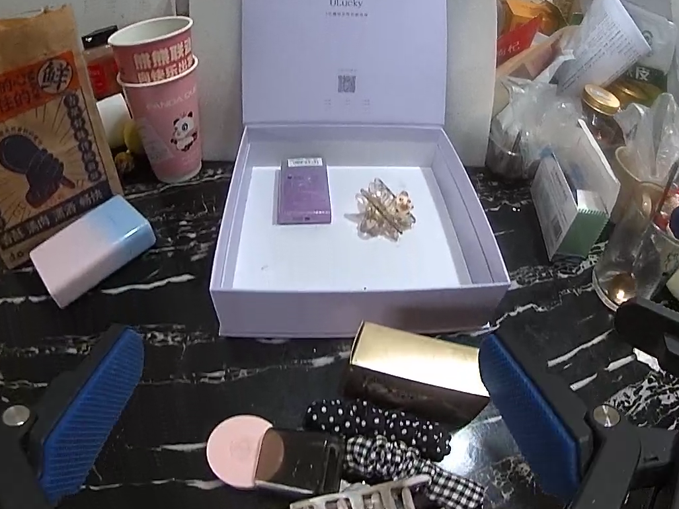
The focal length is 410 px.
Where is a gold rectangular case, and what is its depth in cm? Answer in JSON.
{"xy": [414, 370], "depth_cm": 24.3}
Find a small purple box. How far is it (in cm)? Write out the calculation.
Position in the image: (305, 190)
Opposite edges: (277, 191), (329, 190)
Size in the image = √((329 - 277)² + (191 - 190)²) = 52 px
True size ≈ 5.3 cm
Depth = focal length × true size / size in the image = 410 × 5.3 / 52 = 41.8 cm
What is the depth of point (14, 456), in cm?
5.1
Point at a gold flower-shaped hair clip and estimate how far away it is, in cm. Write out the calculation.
Position in the image: (383, 207)
Opposite edges: (383, 182), (387, 238)
Size in the image = √((387 - 383)² + (238 - 182)²) = 56 px
True size ≈ 5.6 cm
Depth = focal length × true size / size in the image = 410 × 5.6 / 56 = 41.0 cm
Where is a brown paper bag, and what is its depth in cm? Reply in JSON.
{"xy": [25, 133], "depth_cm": 30.4}
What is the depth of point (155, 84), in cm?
36.3
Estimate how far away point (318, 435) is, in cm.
22.1
